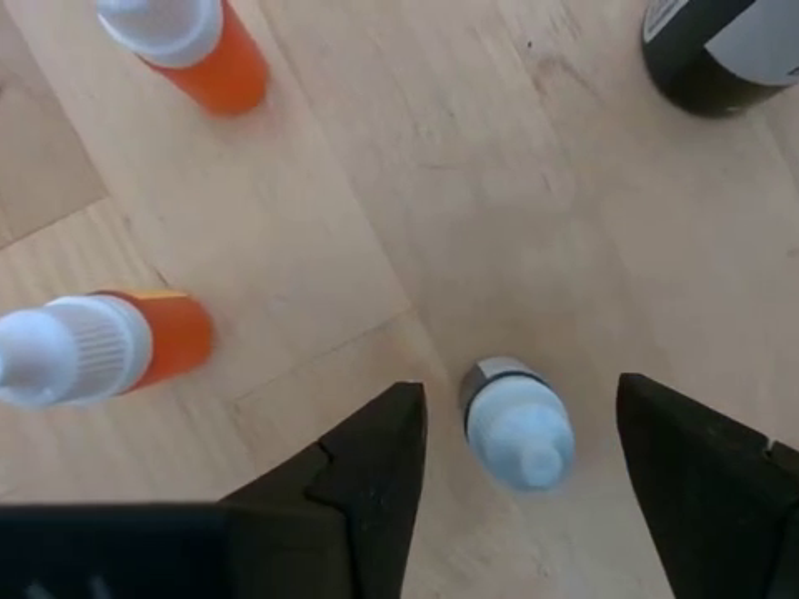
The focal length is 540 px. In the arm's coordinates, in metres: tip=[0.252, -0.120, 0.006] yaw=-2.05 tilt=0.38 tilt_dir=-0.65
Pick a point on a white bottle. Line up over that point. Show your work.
White bottle: pixel (520, 431)
Going straight down, the gripper lands at: (524, 393)
Gap right in the image ≈ -0.005 m
Gap up in the image ≈ -0.001 m
Image right, in the arm's axes = (cos(yaw), sin(yaw)) = (cos(-2.05), sin(-2.05)) = (-0.461, -0.887)
Image up, in the arm's axes = (-sin(yaw), cos(yaw)) = (0.887, -0.461)
Move = gap right * image right + gap up * image up = -0.005 * (-0.461, -0.887) + (-0.001) * (0.887, -0.461) = (0.001, 0.005) m
New position = tip + move = (0.252, -0.120) + (0.001, 0.005) = (0.253, -0.115) m
Length of the move = sqrt(0.001^2 + 0.005^2) = 0.005 m
Lined up before moving (within 0.02 m)? 0.005 < 0.02, so yes
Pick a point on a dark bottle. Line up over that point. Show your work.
Dark bottle: pixel (729, 49)
Going straight down, the gripper lands at: (524, 393)
Gap right in the image ≈ 0.033 m
Gap up in the image ≈ 0.064 m
Image right, in the arm's axes = (cos(yaw), sin(yaw)) = (cos(-2.05), sin(-2.05)) = (-0.461, -0.887)
Image up, in the arm's axes = (-sin(yaw), cos(yaw)) = (0.887, -0.461)
Move = gap right * image right + gap up * image up = 0.033 * (-0.461, -0.887) + 0.064 * (0.887, -0.461) = (0.042, -0.059) m
New position = tip + move = (0.252, -0.120) + (0.042, -0.059) = (0.294, -0.179) m
Length of the move = sqrt(0.042^2 + (-0.059)^2) = 0.072 m
Lined up before moving (within 0.02 m)? 0.072 >= 0.02, so no
